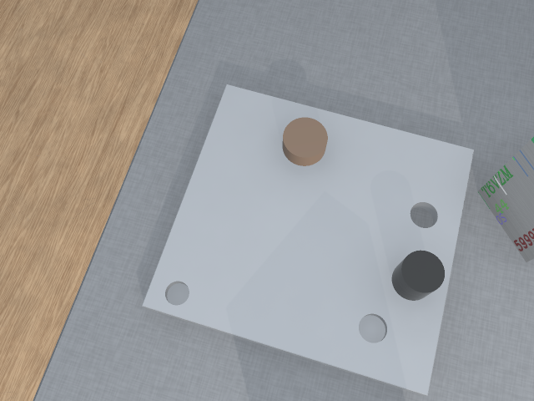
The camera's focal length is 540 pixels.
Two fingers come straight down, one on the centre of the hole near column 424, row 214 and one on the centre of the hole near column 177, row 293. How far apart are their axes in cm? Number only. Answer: 18.7
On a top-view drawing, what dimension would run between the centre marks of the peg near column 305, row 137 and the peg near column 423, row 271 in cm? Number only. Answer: 12.8
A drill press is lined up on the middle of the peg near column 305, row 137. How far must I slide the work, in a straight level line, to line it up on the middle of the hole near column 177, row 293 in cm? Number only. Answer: 14.6
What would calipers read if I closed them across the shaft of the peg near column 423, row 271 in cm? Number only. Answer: 2.8
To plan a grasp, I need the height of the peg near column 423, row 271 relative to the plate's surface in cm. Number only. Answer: 2.9
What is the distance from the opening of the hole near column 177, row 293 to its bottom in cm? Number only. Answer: 0.8
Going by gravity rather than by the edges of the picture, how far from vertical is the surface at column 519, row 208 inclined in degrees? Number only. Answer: 0
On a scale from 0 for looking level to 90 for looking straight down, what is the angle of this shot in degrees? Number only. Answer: 70
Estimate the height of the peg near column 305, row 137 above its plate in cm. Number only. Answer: 1.5
